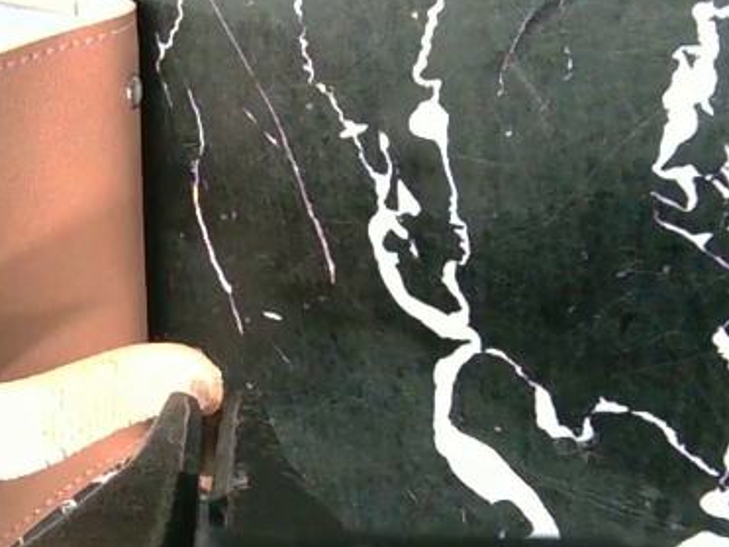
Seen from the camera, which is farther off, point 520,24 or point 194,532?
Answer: point 520,24
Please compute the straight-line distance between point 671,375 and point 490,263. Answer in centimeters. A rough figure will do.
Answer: 3 cm
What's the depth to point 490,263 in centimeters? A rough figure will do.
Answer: 15 cm
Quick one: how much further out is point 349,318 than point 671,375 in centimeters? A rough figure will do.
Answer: 3 cm
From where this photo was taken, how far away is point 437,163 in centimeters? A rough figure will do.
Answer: 15 cm
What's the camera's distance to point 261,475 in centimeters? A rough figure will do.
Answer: 10 cm
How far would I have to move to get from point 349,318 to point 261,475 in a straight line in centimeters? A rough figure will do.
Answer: 7 cm
